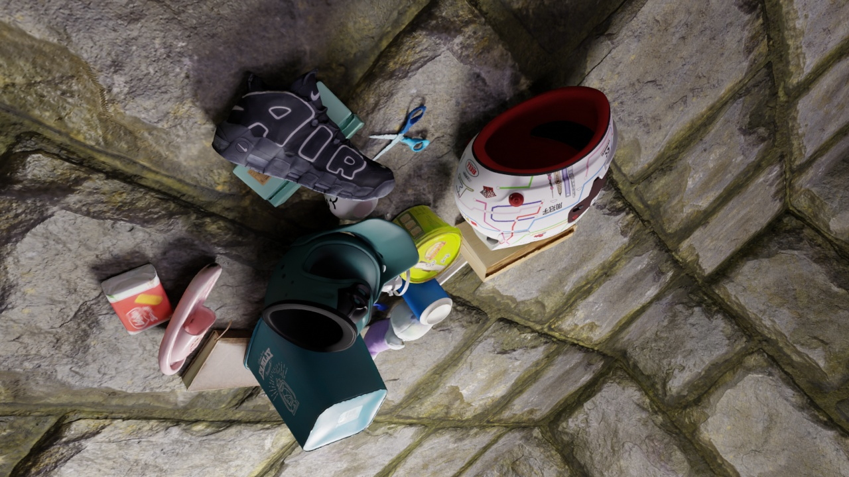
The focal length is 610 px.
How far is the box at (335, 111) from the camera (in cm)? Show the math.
Opposite edges: (341, 101), (254, 191)
Physical size across the line of sight ≈ 19.0 cm
Size in pixels = √((341 − 254)² + (191 − 101)²) = 125 px
Distance = focal length × physical size ÷ size in pixels = 610 × 19.0 ÷ 125 = 92.7 cm
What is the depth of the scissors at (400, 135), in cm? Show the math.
Opposite edges: (374, 155), (429, 144)
Physical size across the line of sight ≈ 9.4 cm
Size in pixels = √((429 − 374)² + (155 − 144)²) = 56 px
Distance = focal length × physical size ÷ size in pixels = 610 × 9.4 ÷ 56 = 102.4 cm
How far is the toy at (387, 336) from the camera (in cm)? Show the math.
Opposite edges: (369, 353), (414, 315)
Physical size across the line of sight ≈ 13.2 cm
Size in pixels = √((414 − 369)² + (353 − 315)²) = 59 px
Distance = focal length × physical size ÷ size in pixels = 610 × 13.2 ÷ 59 = 136.5 cm
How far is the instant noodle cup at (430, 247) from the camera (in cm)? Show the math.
Opposite edges: (415, 205), (437, 276)
Physical size across the line of sight ≈ 14.7 cm
Size in pixels = √((437 − 415)² + (276 − 205)²) = 74 px
Distance = focal length × physical size ÷ size in pixels = 610 × 14.7 ÷ 74 = 121.2 cm
